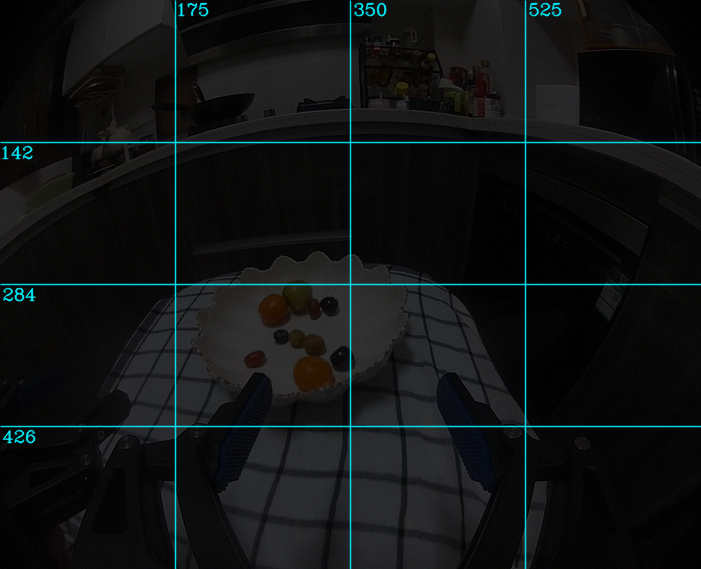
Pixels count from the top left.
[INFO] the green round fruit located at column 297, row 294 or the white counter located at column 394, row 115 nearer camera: green round fruit
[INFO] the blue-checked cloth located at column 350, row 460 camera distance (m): 0.231
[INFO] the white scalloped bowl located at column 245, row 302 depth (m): 0.405
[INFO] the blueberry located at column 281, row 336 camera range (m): 0.356
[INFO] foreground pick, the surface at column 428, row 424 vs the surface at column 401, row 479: surface at column 401, row 479
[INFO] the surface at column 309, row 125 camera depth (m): 0.638
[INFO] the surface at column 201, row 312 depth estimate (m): 0.327
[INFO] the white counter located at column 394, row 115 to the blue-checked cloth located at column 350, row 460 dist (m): 0.778
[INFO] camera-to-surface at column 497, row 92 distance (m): 0.598
